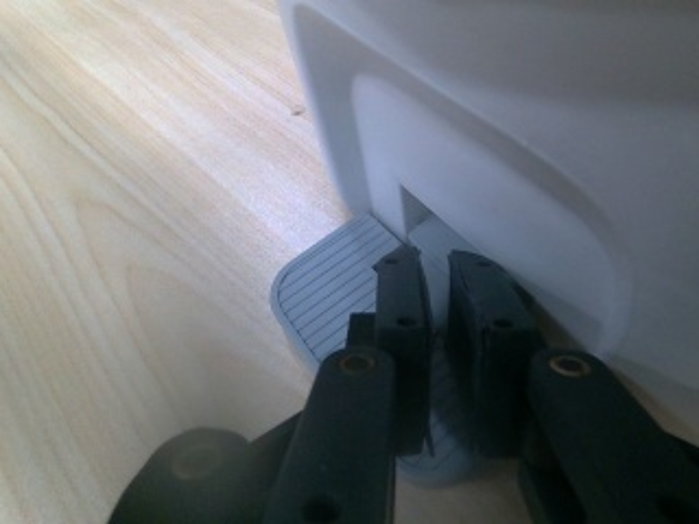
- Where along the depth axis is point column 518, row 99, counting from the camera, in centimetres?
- That's 7.4 centimetres.
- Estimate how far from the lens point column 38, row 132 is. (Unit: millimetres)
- Looks like 196 millimetres.
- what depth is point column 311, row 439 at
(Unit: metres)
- Depth: 0.057 metres.
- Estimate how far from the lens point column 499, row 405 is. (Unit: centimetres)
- That's 7.5 centimetres.
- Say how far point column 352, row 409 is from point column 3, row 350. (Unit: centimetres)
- approx 12.4 centimetres
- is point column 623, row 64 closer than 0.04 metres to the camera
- No
